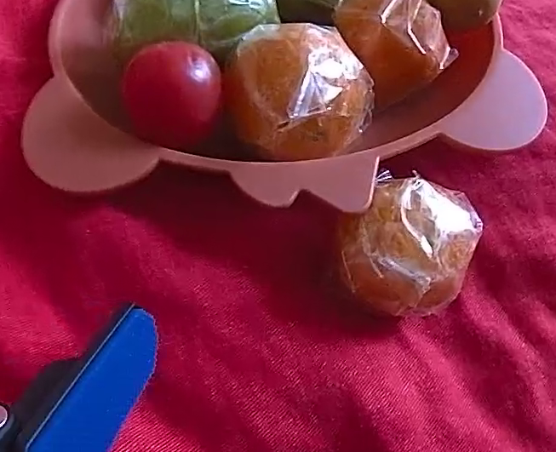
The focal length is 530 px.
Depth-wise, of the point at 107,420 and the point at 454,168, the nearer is the point at 107,420.
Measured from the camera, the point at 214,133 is one hundred thirty-seven millimetres away.
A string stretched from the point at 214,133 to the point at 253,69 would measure twenty millimetres.
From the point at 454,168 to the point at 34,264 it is one hundred twenty-seven millimetres.
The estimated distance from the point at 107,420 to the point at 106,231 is fifty-eight millimetres.
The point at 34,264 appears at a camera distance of one hundred thirty-five millimetres.
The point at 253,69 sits one hundred thirty millimetres from the camera.
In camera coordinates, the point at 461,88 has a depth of one hundred fifty millimetres.
